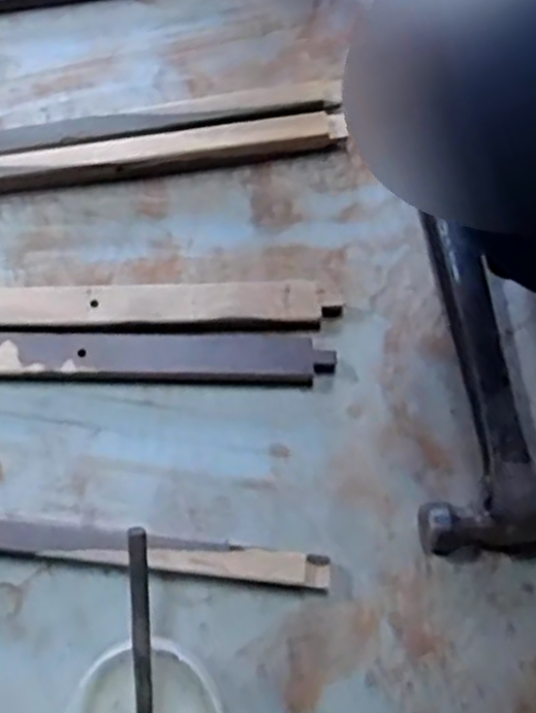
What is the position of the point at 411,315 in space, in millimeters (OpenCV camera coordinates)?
(103, -34, 623)

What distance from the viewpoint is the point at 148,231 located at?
614 mm

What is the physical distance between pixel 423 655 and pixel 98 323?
1.006ft

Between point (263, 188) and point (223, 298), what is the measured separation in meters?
0.104

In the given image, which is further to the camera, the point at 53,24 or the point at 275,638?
the point at 53,24

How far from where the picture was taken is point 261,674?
0.561 metres

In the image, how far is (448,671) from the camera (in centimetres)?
57.3

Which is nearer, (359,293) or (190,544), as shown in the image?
(190,544)

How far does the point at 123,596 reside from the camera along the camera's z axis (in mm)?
554

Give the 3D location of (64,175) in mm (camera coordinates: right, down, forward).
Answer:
(-157, -140, 601)

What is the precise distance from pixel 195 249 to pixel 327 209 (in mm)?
109

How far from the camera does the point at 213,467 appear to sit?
0.586 metres

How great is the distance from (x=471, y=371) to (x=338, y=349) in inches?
3.63

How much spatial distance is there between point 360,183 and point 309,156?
0.150ft

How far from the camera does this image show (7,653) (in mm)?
546

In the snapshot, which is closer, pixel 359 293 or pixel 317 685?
pixel 317 685

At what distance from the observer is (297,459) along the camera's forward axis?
0.593m

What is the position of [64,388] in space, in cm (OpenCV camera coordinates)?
(-15.0, 2.2, 58.9)

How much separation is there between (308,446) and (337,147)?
23.7 cm

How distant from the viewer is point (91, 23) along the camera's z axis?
648 millimetres

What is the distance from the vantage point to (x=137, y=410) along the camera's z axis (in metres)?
0.592
